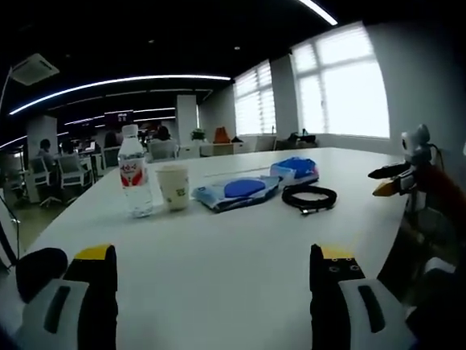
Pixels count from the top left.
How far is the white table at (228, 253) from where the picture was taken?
about 19.5 cm
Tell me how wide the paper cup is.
about 5.7 cm
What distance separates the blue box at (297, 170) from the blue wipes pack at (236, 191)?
about 19.0 cm
